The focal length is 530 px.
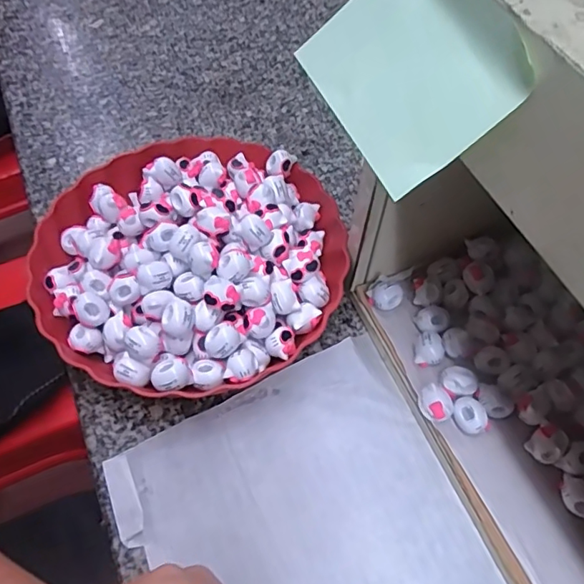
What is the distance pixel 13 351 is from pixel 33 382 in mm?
53

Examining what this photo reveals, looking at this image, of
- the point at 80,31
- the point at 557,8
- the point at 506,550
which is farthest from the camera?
the point at 80,31

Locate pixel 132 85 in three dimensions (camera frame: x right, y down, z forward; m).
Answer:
(-0.190, -0.245, 0.629)

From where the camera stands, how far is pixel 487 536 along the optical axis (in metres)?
0.345

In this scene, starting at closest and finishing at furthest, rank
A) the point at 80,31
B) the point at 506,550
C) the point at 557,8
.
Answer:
1. the point at 557,8
2. the point at 506,550
3. the point at 80,31

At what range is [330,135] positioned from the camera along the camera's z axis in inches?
23.20

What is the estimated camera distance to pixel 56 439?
671 millimetres

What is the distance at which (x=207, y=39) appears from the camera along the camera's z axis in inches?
27.68

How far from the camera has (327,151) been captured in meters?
0.573

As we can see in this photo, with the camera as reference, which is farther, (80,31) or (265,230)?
(80,31)

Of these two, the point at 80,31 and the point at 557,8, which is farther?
the point at 80,31

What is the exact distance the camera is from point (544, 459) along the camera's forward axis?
36.2cm

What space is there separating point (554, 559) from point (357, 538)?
4.87 inches

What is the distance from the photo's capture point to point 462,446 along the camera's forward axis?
0.368 meters

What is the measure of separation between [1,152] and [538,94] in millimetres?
935

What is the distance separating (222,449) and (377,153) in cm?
24.9

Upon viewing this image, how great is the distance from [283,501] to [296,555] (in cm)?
3.5

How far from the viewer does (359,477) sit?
0.371 metres

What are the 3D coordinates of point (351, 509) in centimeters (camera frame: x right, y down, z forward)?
(4.0, 14.7, 36.0)

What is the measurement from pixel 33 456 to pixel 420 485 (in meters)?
0.525

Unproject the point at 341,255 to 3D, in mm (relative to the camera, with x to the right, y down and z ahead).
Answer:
(40, -29, 429)

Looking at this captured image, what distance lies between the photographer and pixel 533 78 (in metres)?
0.192
